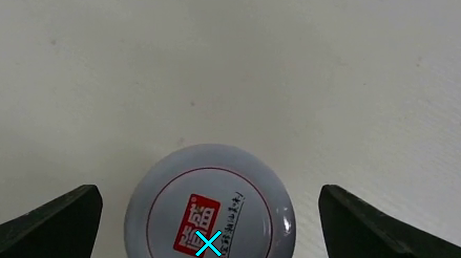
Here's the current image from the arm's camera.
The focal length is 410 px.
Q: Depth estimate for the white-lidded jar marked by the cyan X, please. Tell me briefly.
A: The white-lidded jar marked by the cyan X sits about 0.144m away.
